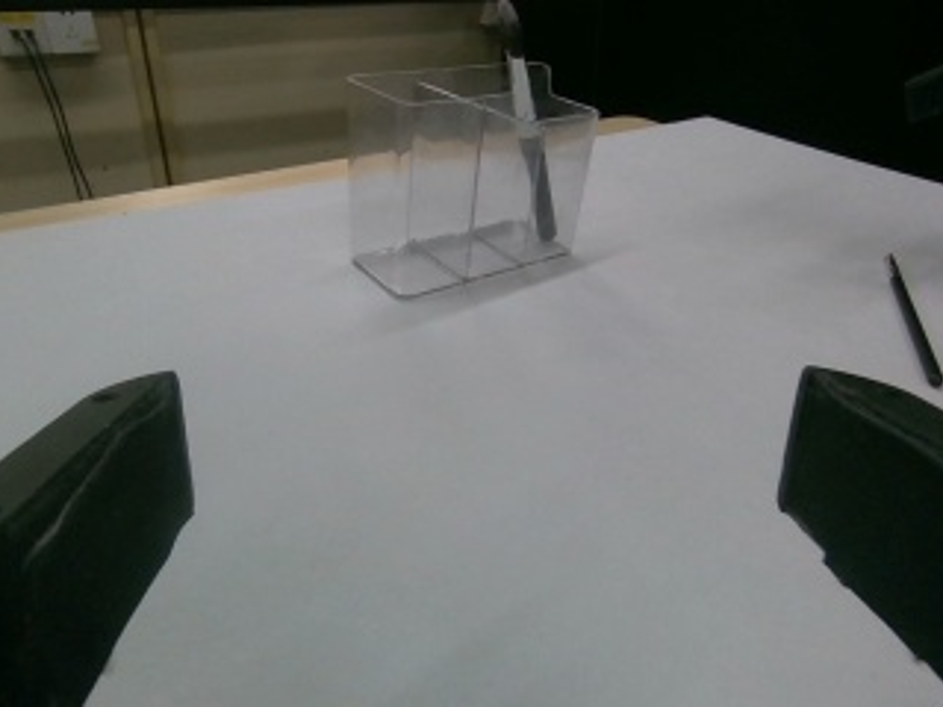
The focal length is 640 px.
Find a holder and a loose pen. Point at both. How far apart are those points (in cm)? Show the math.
Holder: at (472, 178), depth ≈ 31.8 cm
Loose pen: at (912, 319), depth ≈ 33.7 cm
Difference across the image ≈ 24.5 cm
Depth difference = 33.7 - 31.8 = 1.9 cm
Distance = √(difference across the image² + depth difference²) = √(24.5² + 1.9²) = 24.6 cm
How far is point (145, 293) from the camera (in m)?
0.331
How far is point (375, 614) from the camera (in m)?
0.185
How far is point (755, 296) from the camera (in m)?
0.361
